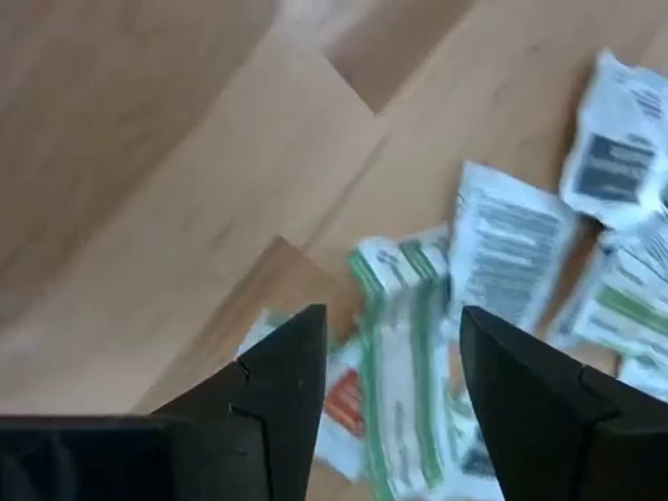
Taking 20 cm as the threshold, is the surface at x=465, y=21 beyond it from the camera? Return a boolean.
false
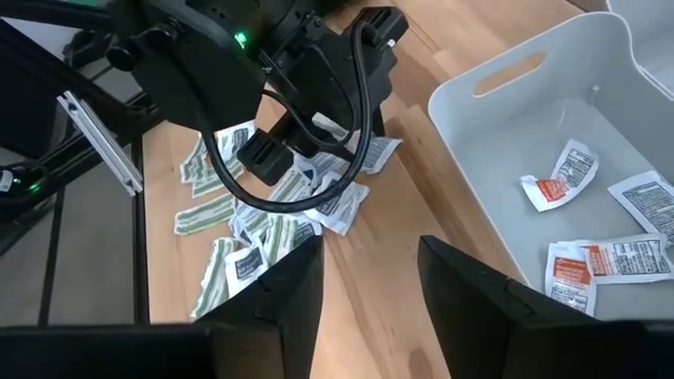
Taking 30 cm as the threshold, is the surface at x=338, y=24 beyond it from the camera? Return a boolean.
true
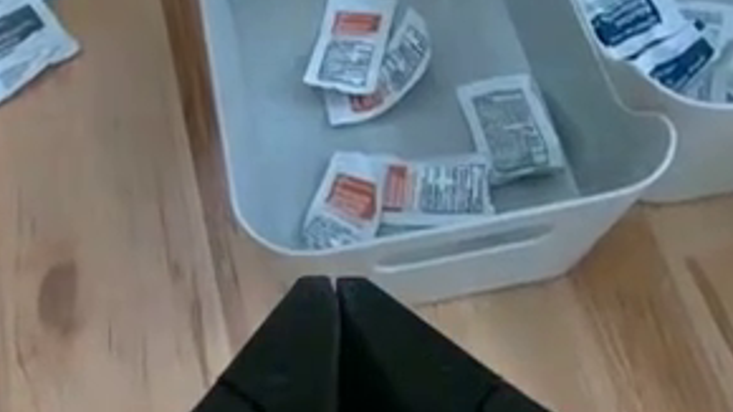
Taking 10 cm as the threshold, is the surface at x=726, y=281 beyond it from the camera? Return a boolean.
true
